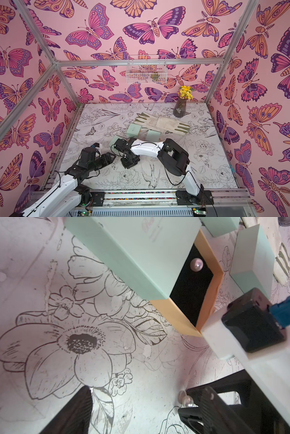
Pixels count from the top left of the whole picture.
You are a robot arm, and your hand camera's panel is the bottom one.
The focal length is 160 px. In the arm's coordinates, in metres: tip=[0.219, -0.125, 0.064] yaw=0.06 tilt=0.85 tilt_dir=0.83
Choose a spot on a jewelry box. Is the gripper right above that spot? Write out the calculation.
Jewelry box: pixel (132, 224)
Going straight down, the gripper lands at: (104, 370)
Error right in the picture ≈ 0.001 m
Error up in the picture ≈ 0.107 m
Picture right, in the arm's axes = (cos(yaw), sin(yaw)) = (cos(0.06), sin(0.06)) = (0.998, 0.060)
Picture up, in the arm's axes = (-sin(yaw), cos(yaw)) = (-0.060, 0.998)
Move = error right × picture right + error up × picture up = 0.001 × (0.998, 0.060) + 0.107 × (-0.060, 0.998) = (-0.005, 0.107) m
Target = tip + move = (0.219, -0.125) + (-0.005, 0.107) = (0.214, -0.018) m
Length of the move = √((-0.005)² + 0.107²) = 0.107 m
Lined up (within 0.02 m)? 0.107 ≥ 0.02, so no
